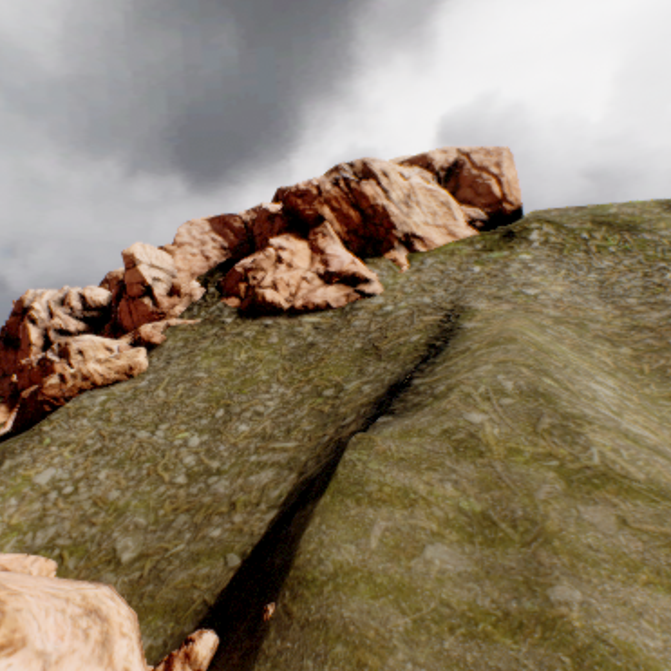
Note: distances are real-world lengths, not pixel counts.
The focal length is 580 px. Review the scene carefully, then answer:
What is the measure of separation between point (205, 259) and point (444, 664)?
184 feet

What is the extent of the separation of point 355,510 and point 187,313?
4102cm

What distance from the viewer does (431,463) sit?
60.1ft

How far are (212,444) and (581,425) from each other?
19765mm

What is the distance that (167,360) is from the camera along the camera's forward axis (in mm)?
44730

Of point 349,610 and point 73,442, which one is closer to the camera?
point 349,610

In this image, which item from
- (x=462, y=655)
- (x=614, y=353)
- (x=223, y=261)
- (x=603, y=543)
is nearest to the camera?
(x=462, y=655)

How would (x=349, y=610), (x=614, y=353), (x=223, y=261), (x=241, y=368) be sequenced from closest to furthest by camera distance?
(x=349, y=610), (x=614, y=353), (x=241, y=368), (x=223, y=261)

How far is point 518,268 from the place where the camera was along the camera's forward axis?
167 ft

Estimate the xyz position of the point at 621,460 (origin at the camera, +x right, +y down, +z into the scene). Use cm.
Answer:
(844, 381, 1882)

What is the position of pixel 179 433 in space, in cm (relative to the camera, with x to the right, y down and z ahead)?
(-969, 605, 3456)

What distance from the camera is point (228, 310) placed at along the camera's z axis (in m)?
52.4

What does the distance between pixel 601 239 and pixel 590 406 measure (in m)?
35.9

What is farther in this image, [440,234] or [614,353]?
[440,234]

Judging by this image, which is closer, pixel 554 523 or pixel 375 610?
pixel 375 610

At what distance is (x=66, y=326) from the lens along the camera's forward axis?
61499 mm

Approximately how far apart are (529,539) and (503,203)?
54245 millimetres

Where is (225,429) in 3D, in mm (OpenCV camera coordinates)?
(-6755, 5697, 34140)

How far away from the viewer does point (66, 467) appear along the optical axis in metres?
32.2

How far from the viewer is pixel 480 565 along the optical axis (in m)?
14.8

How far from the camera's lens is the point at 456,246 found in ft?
191

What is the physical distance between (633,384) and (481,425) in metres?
12.6

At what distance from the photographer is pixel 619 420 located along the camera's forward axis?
73.9 ft
